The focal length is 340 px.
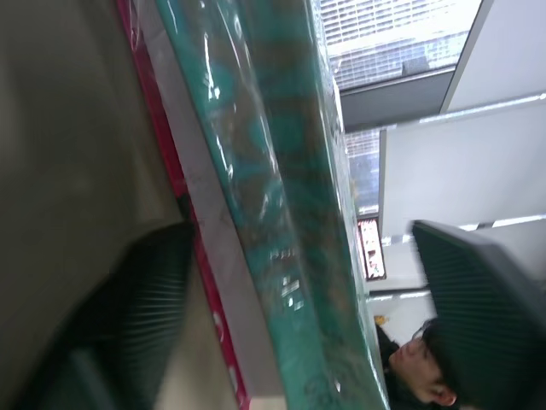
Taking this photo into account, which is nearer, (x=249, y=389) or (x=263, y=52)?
(x=263, y=52)

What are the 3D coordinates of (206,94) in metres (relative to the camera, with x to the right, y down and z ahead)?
(-0.017, -0.029, 0.086)

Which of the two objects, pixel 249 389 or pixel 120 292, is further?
pixel 249 389

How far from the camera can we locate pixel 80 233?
0.076 m

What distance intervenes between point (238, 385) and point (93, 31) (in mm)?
137

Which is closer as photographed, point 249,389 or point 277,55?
point 277,55

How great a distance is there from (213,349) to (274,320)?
0.099 ft

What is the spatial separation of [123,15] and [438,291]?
11.4 cm

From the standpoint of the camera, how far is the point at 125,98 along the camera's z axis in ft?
0.305

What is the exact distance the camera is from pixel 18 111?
0.068m

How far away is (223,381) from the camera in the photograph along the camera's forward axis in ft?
0.433

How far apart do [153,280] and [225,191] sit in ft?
0.115

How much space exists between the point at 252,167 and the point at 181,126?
0.024m

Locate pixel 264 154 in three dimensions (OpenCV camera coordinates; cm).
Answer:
(-0.2, -1.5, 9.4)

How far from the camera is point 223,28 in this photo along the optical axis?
0.081 m

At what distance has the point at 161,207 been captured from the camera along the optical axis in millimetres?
102

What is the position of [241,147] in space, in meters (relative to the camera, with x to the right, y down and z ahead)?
(-0.009, -0.016, 0.093)

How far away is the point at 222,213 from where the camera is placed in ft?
0.336

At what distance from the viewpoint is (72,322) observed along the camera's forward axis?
5.9 cm

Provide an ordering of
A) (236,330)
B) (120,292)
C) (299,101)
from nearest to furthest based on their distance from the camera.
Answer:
(120,292) → (299,101) → (236,330)

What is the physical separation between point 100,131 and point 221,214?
40mm

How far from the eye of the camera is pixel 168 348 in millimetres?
77

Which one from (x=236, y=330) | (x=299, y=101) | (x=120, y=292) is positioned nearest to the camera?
(x=120, y=292)
